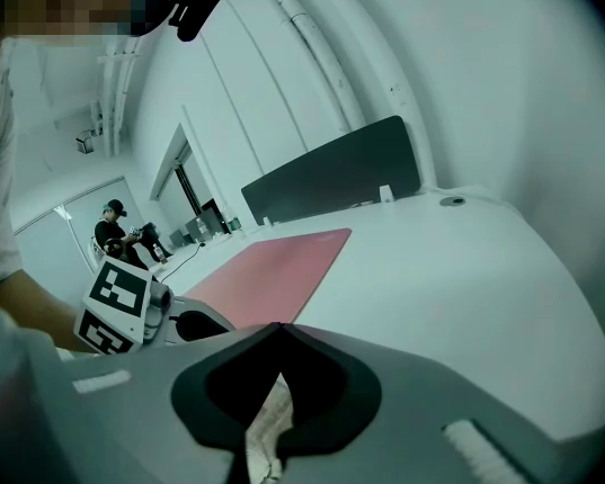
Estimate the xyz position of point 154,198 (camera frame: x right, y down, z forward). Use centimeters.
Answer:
(-249.0, -75.7, 223.3)

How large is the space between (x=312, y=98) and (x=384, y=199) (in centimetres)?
50.0

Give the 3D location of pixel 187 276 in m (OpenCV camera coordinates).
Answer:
(-0.505, 0.154, 0.645)

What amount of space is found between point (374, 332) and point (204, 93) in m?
1.40

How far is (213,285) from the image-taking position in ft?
1.50

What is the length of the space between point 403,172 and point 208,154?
118.7 cm

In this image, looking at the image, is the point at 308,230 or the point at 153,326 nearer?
the point at 153,326

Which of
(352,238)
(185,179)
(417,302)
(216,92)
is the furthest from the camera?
(185,179)

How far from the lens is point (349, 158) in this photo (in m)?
0.54

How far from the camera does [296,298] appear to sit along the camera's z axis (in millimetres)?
284

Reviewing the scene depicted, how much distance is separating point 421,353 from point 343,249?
268mm

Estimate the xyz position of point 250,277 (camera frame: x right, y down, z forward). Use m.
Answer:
(-0.134, 0.093, 0.423)

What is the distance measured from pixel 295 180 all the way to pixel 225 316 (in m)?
0.57

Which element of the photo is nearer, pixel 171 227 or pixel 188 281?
pixel 188 281

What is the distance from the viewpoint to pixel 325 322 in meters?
0.22

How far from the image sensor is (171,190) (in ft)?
6.06

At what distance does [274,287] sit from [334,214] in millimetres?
417

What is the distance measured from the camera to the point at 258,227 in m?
0.98

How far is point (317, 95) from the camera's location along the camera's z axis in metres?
0.56

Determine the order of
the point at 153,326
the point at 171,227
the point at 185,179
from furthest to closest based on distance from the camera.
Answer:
the point at 171,227, the point at 185,179, the point at 153,326

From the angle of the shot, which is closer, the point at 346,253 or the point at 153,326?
the point at 153,326

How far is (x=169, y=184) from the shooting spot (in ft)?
5.93

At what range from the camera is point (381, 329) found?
177 millimetres
